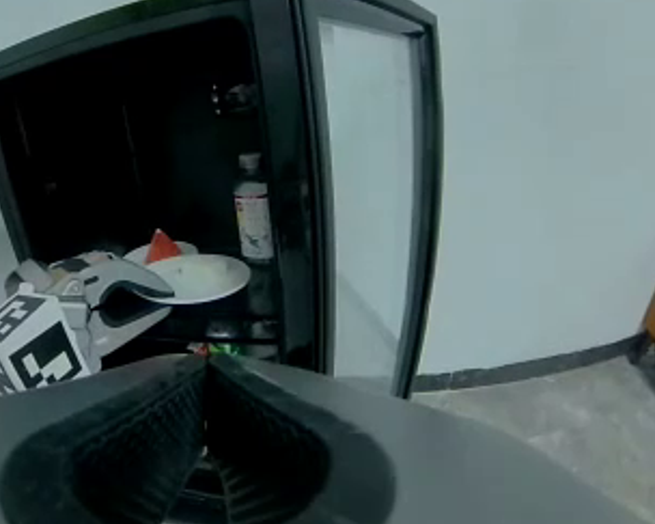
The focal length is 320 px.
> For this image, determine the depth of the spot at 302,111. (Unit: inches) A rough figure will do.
8 in
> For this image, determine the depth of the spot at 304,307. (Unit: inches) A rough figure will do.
12 in
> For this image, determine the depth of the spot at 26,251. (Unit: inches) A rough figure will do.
13 in
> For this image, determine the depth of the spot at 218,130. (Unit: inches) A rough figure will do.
22 in
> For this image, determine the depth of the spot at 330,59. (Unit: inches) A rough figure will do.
10 in
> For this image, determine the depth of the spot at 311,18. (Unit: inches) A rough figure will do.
7 in
